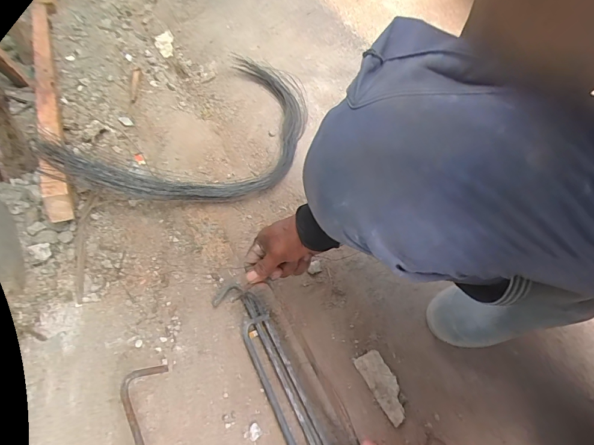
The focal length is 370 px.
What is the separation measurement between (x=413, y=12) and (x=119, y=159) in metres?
1.029

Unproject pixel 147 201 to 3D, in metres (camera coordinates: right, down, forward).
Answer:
(-0.278, -0.039, 0.685)

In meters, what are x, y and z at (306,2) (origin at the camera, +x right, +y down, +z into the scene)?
(0.031, -0.691, 1.158)

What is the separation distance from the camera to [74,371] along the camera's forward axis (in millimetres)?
502

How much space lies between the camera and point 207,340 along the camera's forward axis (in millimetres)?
546

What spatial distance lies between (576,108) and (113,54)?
111.2 centimetres

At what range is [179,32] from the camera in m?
1.100

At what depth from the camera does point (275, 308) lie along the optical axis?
58.8 centimetres

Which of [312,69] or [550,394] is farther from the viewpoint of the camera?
[312,69]

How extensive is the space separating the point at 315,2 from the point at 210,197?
0.834m

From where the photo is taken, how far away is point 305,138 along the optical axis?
79.8cm

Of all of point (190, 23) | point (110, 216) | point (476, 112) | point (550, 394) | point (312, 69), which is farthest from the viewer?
point (190, 23)

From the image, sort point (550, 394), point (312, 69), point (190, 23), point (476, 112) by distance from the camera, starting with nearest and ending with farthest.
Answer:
point (476, 112) → point (550, 394) → point (312, 69) → point (190, 23)

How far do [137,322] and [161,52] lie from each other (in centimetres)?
83.6

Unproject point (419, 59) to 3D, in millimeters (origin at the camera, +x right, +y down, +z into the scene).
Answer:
(82, -109, 247)

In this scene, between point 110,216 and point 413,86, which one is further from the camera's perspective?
point 110,216

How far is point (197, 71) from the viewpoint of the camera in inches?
39.05

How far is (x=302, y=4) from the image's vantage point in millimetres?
1151

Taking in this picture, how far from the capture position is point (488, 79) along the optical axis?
259 millimetres

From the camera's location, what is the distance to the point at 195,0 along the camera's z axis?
1.145 m

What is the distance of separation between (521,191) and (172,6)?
49.24 inches

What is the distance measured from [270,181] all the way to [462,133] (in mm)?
533

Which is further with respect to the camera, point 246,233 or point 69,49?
point 69,49
